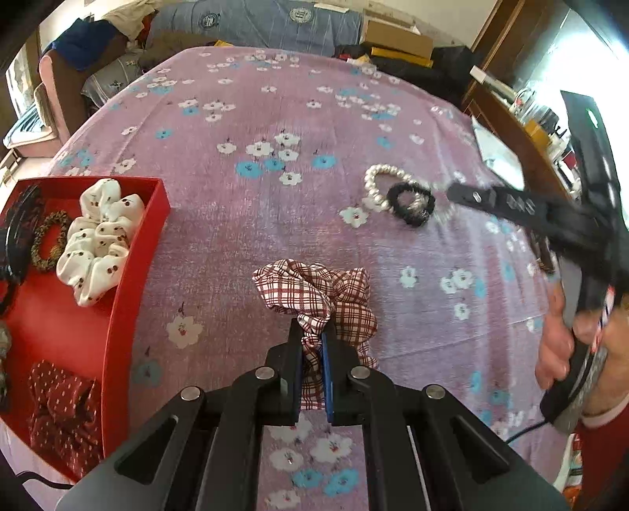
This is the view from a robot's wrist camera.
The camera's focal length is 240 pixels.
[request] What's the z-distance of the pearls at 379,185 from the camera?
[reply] 24.1cm.
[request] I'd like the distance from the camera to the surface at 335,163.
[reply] 24.0cm.
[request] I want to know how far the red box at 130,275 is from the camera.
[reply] 12.2cm.
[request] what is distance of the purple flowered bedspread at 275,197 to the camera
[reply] 20.3cm.
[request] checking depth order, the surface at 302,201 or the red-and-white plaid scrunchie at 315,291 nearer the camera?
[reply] The red-and-white plaid scrunchie at 315,291.
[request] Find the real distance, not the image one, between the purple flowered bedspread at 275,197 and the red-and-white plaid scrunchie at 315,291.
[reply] 12.0cm.
